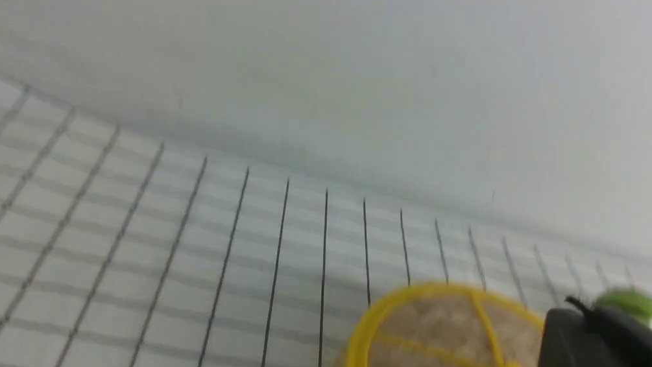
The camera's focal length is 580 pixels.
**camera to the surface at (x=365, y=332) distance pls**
0.41 meters

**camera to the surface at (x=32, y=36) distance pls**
0.55 meters

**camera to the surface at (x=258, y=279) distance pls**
0.51 meters

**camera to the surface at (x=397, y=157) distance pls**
0.63 meters

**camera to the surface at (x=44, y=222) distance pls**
0.48 meters

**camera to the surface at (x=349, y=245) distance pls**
0.58 meters

